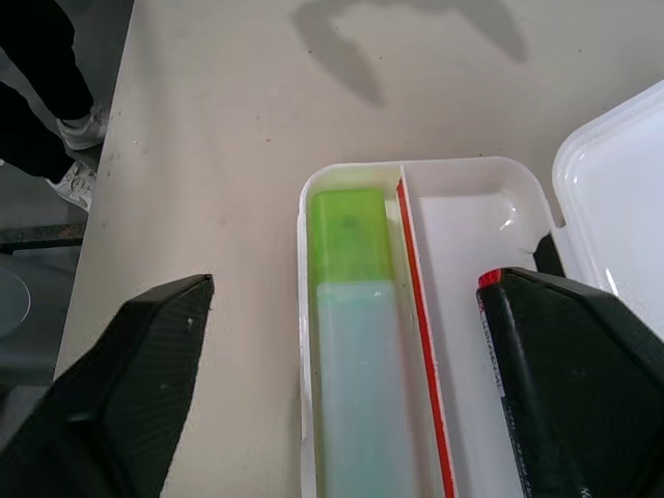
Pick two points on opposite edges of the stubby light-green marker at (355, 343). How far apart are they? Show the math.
True size ≈ 3.1 cm
Edge pixels: (312, 346), (399, 341)
Apparent size = √((399 - 312)² + (346 - 341)²) = 87 px
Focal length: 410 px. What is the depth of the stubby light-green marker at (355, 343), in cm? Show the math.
Depth = focal length × true size / apparent size = 410 × 3.1 / 87 = 14.6 cm
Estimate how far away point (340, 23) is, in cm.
22.2
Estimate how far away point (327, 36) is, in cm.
21.7
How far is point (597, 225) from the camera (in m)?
0.151
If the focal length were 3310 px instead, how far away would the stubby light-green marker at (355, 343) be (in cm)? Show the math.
Depth = focal length × true size / apparent size = 3310 × 3.1 / 87 = 117.9 cm
